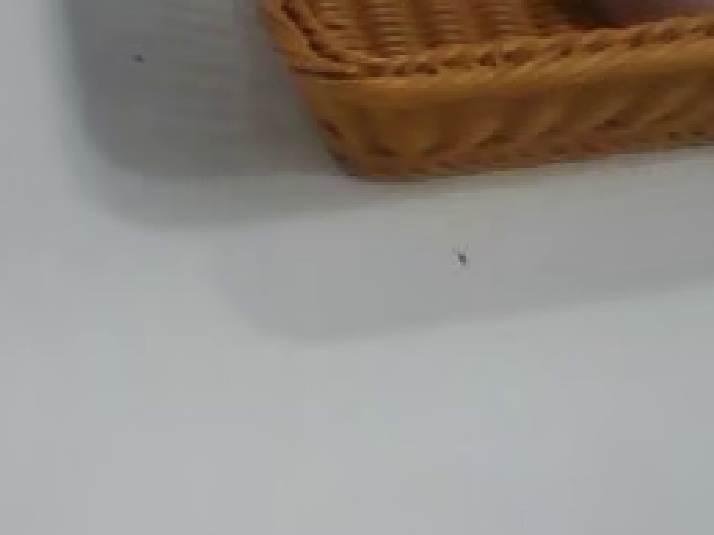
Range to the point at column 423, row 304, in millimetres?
431 mm
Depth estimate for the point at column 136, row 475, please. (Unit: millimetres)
386 mm
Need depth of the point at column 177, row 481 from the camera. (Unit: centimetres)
38.6 cm
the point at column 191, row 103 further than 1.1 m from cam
no
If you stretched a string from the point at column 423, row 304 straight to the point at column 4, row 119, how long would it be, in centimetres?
15.3 cm
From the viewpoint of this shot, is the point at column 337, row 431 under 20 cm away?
no
